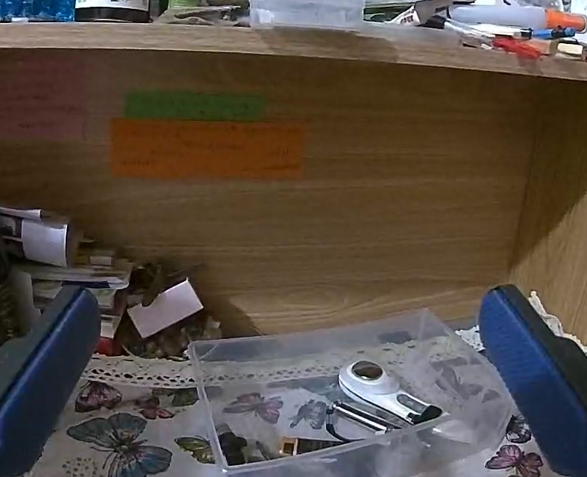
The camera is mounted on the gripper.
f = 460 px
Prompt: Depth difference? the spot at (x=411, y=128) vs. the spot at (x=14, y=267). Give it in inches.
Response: 6.7

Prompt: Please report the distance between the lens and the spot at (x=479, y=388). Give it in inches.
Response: 15.6

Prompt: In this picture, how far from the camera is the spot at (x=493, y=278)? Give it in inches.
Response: 24.2

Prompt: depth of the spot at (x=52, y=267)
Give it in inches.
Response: 15.1

